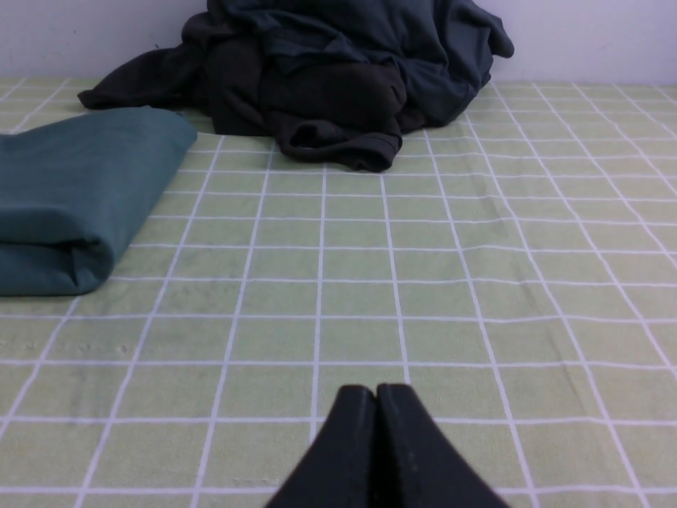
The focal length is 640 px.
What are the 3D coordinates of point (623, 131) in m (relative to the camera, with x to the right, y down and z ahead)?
(0.309, -0.133, 0.693)

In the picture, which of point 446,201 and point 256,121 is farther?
point 256,121

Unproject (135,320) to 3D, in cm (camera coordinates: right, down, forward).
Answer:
(-12.5, 4.1, 39.9)

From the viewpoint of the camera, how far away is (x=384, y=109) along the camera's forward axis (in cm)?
62.4

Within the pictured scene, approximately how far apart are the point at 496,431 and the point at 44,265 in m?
0.303

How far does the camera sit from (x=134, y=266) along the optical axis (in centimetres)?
46.1

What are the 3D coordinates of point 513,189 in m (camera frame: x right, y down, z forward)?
(0.158, -0.058, 0.576)

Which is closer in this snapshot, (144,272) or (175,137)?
(144,272)

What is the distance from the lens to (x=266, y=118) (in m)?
0.672

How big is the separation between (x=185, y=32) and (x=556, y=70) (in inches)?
18.29

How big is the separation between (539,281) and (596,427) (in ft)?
0.447

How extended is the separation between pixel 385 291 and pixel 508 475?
158 millimetres

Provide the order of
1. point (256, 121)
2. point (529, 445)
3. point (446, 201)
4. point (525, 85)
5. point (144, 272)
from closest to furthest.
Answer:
point (529, 445) → point (144, 272) → point (446, 201) → point (256, 121) → point (525, 85)

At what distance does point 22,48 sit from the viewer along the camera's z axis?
78.2cm

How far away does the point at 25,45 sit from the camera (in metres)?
0.780

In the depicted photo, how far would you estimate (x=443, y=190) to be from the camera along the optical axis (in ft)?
1.873

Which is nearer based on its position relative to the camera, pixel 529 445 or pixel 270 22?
pixel 529 445

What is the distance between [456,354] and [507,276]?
0.322 feet

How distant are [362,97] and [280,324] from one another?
1.000 ft

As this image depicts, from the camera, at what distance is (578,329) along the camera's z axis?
40.7cm

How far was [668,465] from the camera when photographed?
1.040ft

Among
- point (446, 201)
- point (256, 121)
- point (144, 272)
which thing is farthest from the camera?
point (256, 121)

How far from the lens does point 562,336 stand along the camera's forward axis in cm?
40.1
